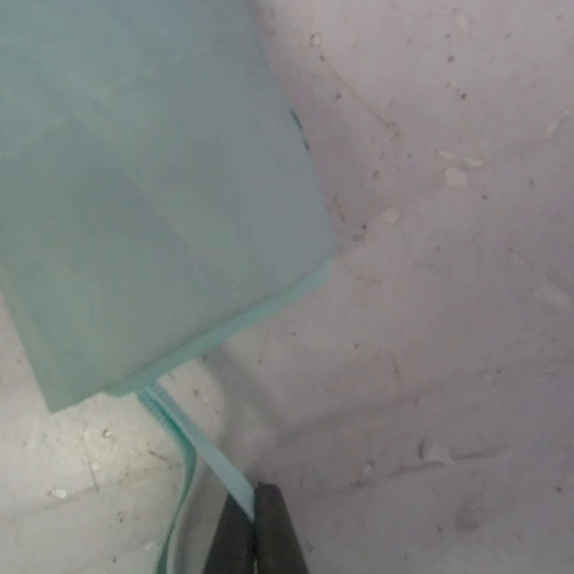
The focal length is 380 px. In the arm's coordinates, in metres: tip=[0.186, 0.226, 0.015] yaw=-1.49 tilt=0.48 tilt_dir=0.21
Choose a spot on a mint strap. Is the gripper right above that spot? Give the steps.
Mint strap: pixel (220, 457)
Going straight down, the gripper lands at: (255, 504)
Gap right in the image ≈ -0.009 m
Gap up in the image ≈ 0.012 m
Image right, in the arm's axes = (cos(yaw), sin(yaw)) = (cos(-1.49), sin(-1.49)) = (0.081, -0.997)
Image up, in the arm's axes = (-sin(yaw), cos(yaw)) = (0.997, 0.081)
Move = gap right · image right + gap up · image up = -0.009 · (0.081, -0.997) + 0.012 · (0.997, 0.081) = (0.011, 0.010) m
Goal = tip + move = (0.186, 0.226) + (0.011, 0.010) = (0.197, 0.236) m
Distance to move = √(0.011² + 0.010²) = 0.015 m
Lined up (within 0.02 m)? 0.015 < 0.02, so yes
